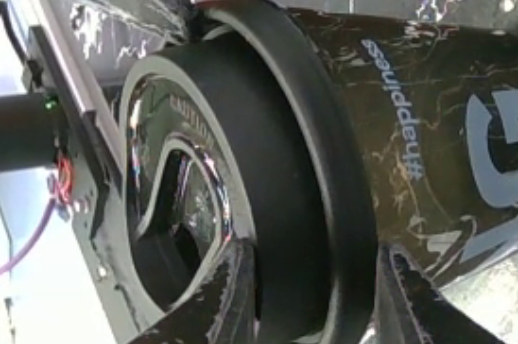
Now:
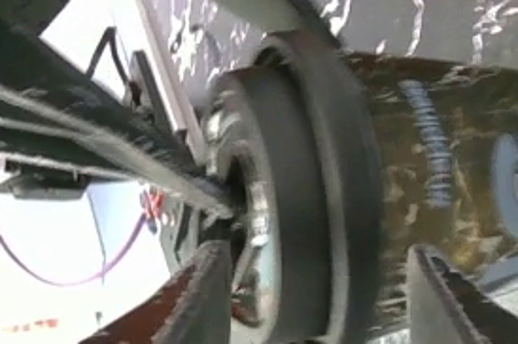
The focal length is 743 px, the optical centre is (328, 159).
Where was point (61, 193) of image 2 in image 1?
out of view
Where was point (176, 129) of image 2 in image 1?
[84, 111]
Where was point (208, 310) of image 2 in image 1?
on the gripper
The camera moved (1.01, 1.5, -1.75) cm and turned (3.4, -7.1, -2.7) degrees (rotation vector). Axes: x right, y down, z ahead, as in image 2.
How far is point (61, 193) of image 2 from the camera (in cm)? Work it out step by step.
Match in image 1: out of view, so can't triangulate
Depth: about 60.4 cm
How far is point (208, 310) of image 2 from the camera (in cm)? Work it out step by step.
Match in image 1: it moves with the camera, so can't triangulate
Depth: about 11.0 cm
